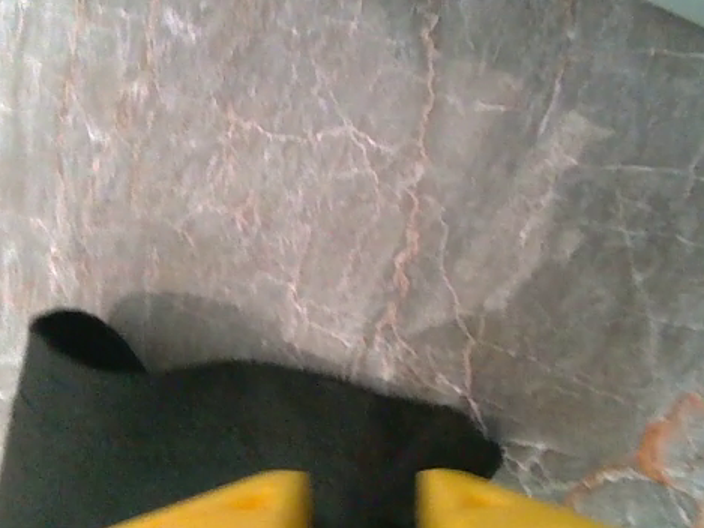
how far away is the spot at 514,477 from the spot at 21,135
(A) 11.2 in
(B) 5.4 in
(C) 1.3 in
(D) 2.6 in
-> B
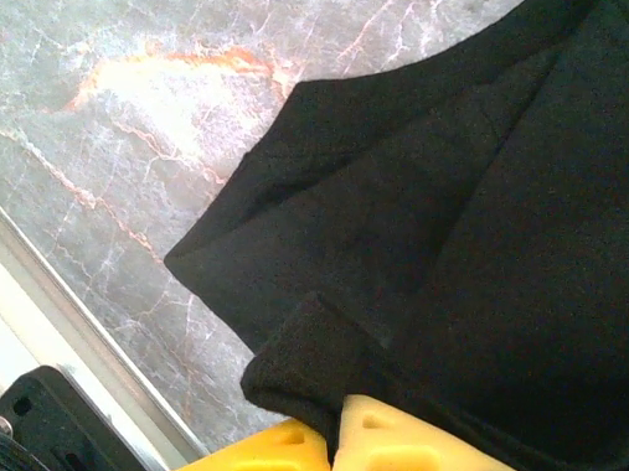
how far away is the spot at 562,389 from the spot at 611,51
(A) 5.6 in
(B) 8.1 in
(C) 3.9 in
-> C
